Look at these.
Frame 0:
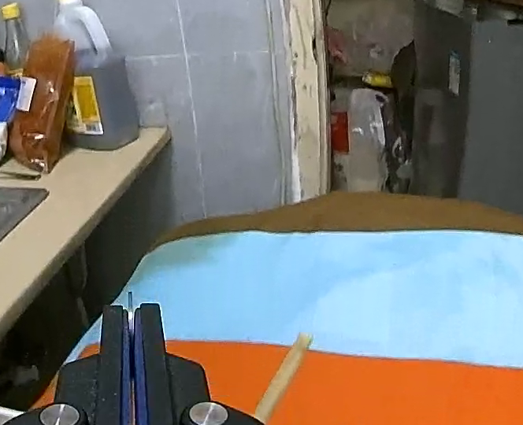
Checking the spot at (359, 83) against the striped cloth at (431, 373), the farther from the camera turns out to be the spot at (359, 83).
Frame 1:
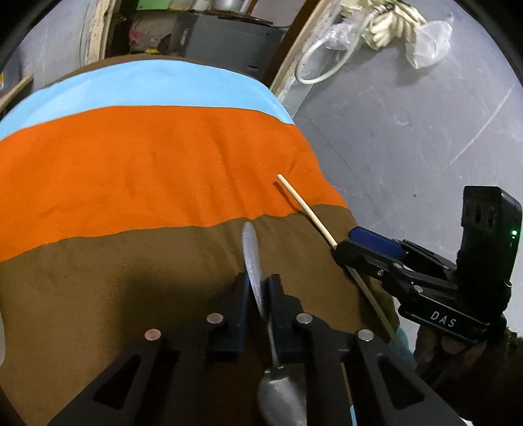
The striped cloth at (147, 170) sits 13.2 centimeters from the camera.
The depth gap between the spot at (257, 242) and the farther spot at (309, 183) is 6.9 centimeters.
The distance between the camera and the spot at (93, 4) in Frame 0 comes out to 68.8 centimeters.
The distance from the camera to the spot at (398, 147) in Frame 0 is 173.0 centimeters.
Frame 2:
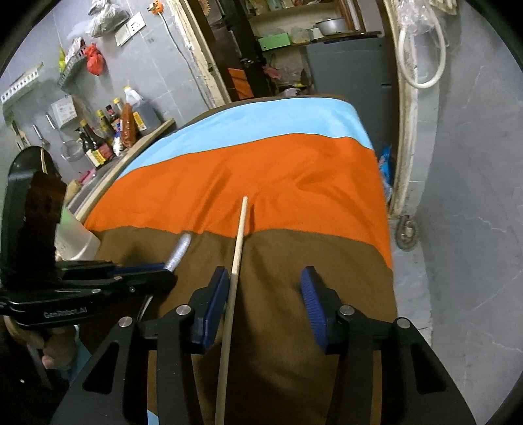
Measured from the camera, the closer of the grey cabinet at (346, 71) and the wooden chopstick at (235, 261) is the wooden chopstick.
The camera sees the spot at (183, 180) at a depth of 25.2 centimeters.
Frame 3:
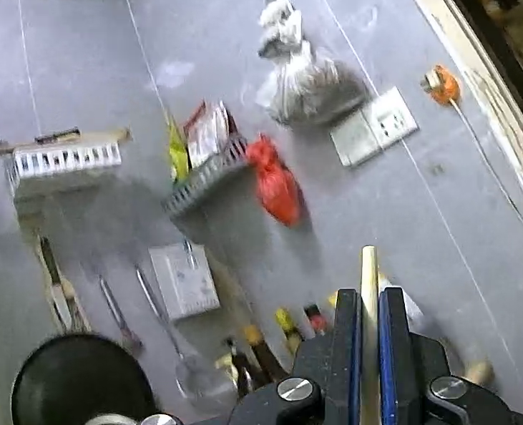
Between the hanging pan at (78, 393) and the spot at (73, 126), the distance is 62.2 centimeters.
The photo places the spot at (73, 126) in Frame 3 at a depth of 101.5 centimeters.
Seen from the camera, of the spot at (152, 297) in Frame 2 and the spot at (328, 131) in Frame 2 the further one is the spot at (328, 131) in Frame 2.
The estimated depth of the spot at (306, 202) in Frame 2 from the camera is 16.8 centimeters.
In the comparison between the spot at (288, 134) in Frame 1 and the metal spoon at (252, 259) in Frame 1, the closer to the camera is the metal spoon at (252, 259) in Frame 1.
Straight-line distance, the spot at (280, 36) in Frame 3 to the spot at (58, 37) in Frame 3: 68.1 centimeters.
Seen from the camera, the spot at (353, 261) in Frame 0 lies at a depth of 42.7 centimeters.
